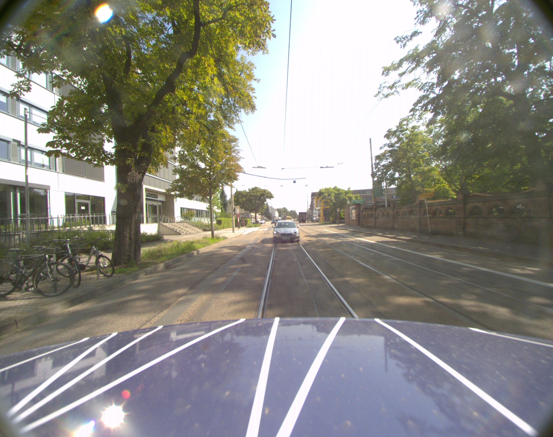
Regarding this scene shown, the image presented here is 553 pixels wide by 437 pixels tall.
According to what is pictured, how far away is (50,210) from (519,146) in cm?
3221

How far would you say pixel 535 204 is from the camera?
8.08 metres

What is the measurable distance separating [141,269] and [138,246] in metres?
0.83

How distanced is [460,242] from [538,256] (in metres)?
3.63

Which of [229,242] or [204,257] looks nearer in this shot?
[204,257]

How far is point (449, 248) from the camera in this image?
9292mm

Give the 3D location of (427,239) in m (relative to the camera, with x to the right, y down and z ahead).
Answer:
(9.58, 1.19, 12.43)

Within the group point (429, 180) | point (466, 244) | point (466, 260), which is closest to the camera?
point (466, 260)

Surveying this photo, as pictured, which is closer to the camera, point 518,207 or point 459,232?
point 518,207

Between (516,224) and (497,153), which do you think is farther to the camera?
(497,153)

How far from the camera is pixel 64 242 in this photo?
348 inches

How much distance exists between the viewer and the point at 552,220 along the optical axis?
7588mm

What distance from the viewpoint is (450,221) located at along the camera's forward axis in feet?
39.8

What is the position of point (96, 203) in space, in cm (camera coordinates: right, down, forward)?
(-1934, -182, 2073)

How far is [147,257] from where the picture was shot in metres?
8.54

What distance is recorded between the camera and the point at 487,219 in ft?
32.8

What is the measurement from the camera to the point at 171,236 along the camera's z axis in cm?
1955

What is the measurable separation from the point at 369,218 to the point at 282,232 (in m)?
14.9

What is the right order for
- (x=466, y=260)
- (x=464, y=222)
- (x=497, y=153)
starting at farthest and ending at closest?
1. (x=497, y=153)
2. (x=464, y=222)
3. (x=466, y=260)

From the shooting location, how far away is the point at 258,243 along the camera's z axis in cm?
1346

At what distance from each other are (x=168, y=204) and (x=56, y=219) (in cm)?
1433

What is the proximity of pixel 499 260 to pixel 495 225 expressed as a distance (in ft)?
12.3

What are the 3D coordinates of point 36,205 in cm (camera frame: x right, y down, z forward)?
(-1828, -114, 1472)
